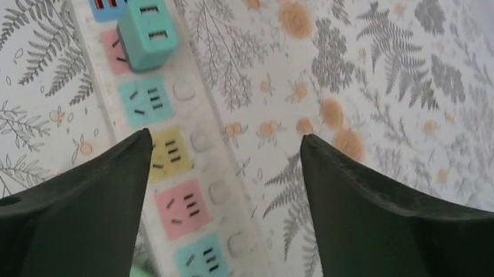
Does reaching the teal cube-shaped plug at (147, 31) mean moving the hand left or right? left
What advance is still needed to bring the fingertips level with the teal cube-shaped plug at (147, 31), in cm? 9.3
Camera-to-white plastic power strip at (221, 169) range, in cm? 27.0
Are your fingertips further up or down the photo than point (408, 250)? up
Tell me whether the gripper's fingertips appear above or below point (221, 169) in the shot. above
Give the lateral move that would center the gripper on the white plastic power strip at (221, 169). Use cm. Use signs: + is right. -0.5
